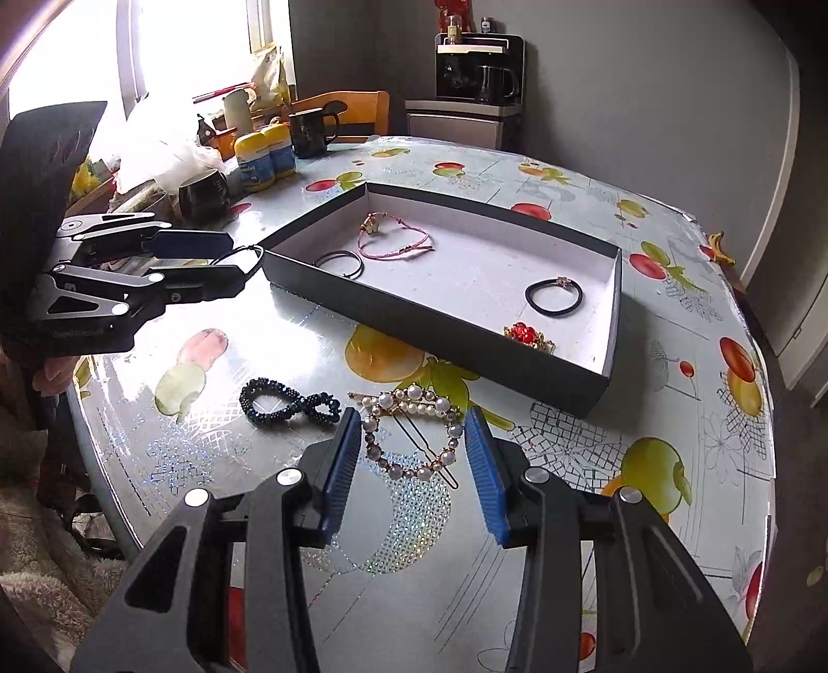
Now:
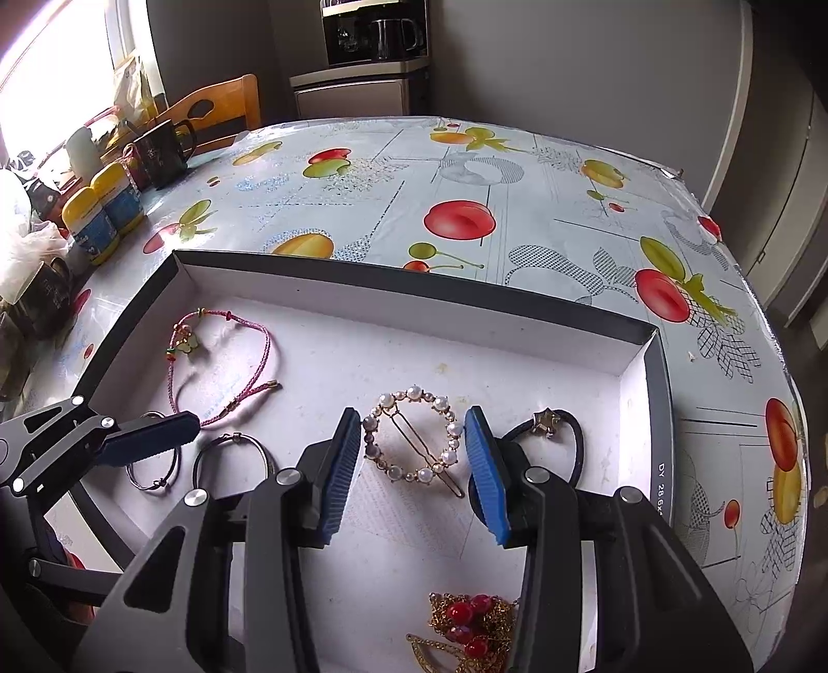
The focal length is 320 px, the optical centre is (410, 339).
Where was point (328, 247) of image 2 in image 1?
hidden
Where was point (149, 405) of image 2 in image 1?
[336, 250]
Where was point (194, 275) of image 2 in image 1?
[371, 200]
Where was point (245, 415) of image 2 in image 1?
[412, 256]
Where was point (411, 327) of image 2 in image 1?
[501, 240]
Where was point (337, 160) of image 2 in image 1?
[455, 169]
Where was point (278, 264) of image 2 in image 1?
[440, 199]
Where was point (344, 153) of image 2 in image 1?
[459, 166]
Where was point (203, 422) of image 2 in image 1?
[381, 257]
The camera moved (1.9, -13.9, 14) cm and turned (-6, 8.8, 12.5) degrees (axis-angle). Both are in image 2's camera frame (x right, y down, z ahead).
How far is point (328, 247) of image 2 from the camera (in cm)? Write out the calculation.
Same point in image 1: hidden, so can't triangulate
Depth by eye ≈ 22.0 cm
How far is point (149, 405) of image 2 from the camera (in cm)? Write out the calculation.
Same point in image 1: (336, 250)
Lens distortion: too large to triangulate
Depth by eye ≈ 14.5 cm
